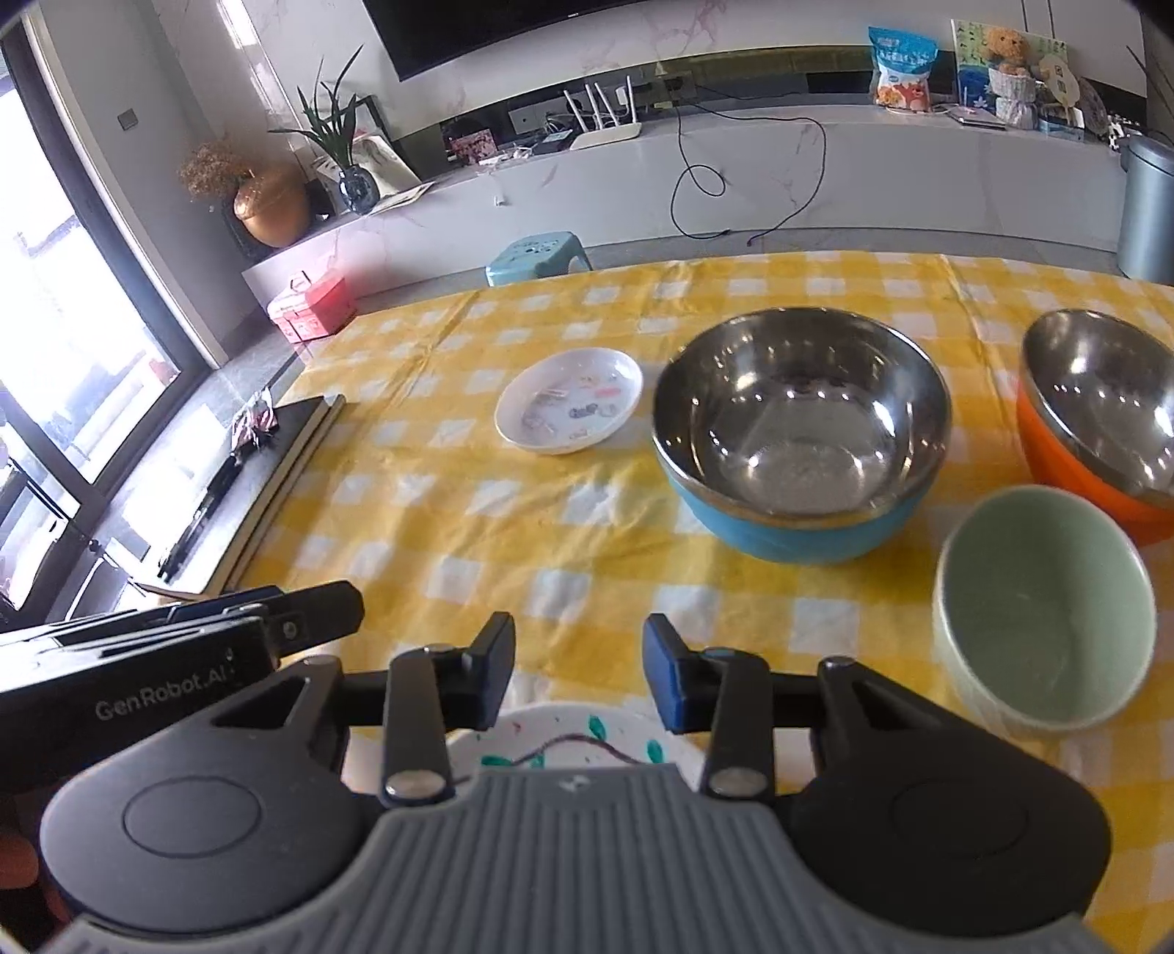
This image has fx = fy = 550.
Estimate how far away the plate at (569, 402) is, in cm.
35.0
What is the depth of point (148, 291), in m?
1.740
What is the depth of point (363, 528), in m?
0.341
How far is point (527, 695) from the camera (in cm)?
23.2
